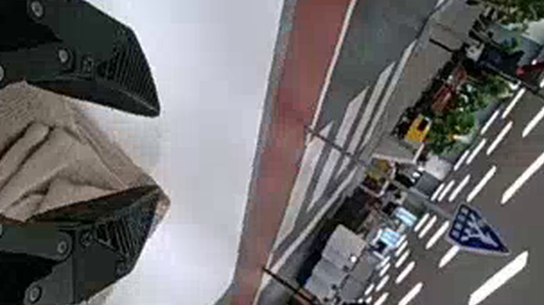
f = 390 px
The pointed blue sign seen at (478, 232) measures 0.38 meters across.
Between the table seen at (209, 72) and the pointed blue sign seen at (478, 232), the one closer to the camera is the table.
